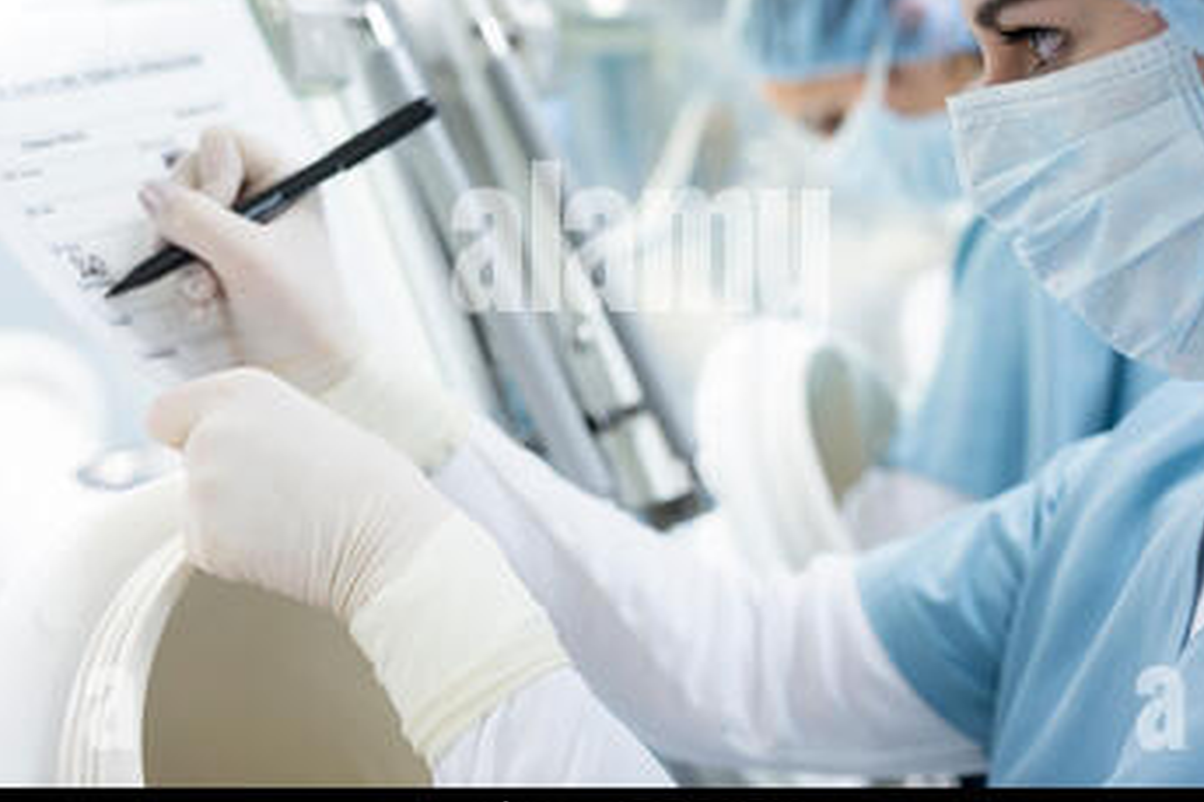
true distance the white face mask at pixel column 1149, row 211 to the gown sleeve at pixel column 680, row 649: 307 mm.
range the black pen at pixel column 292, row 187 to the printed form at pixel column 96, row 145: 81 mm.
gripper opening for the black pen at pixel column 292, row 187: 10 mm.
